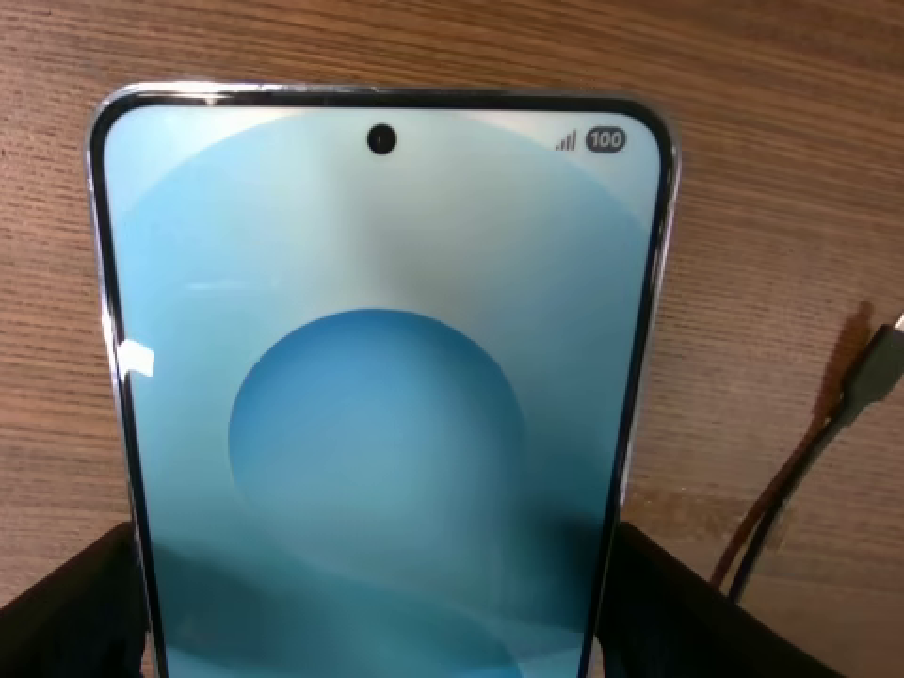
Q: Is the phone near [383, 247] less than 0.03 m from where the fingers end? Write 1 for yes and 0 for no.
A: 0
